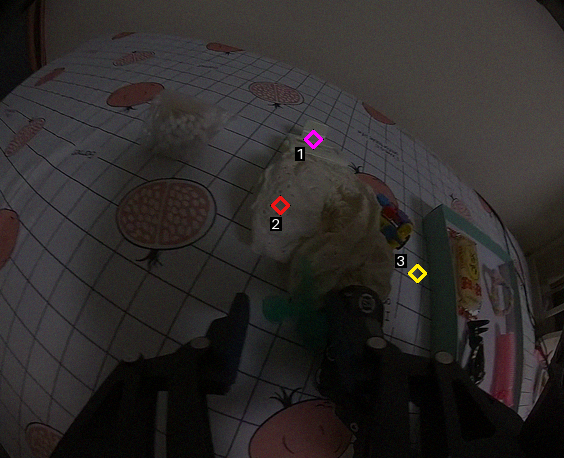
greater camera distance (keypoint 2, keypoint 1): keypoint 1
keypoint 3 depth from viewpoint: 19.0cm
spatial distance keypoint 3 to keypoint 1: 15.7cm
